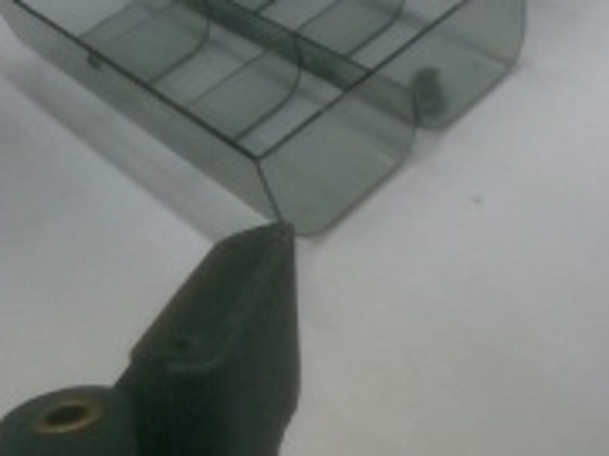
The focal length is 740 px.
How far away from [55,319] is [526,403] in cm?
15.1

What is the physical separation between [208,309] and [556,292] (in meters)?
0.156

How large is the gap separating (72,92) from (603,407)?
24.8 cm

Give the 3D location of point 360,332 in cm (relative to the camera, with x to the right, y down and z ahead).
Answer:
(1.7, 3.1, 21.8)

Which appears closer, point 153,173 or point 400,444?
point 400,444

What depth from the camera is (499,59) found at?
0.862 ft

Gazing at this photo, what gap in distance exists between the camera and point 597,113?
0.820 feet

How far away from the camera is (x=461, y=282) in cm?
22.0

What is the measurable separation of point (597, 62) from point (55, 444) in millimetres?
254

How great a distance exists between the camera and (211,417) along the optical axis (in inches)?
2.76

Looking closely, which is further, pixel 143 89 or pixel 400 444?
pixel 143 89

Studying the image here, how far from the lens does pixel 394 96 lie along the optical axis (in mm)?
231

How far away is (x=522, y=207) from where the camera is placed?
23.2cm

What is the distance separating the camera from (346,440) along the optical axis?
0.198m

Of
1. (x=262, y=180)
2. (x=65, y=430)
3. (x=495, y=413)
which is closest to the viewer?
(x=65, y=430)

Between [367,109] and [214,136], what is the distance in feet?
0.152

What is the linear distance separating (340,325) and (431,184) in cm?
6.1

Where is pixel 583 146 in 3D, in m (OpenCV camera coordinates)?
(0.096, -0.028, 0.242)

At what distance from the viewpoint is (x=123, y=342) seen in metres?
0.237

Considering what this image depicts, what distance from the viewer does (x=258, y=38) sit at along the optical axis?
299 mm

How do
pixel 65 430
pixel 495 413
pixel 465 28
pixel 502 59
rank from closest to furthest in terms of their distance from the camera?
1. pixel 65 430
2. pixel 495 413
3. pixel 465 28
4. pixel 502 59

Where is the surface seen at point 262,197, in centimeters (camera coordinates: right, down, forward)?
(-1.2, -0.9, 22.9)

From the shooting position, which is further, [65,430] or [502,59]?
[502,59]
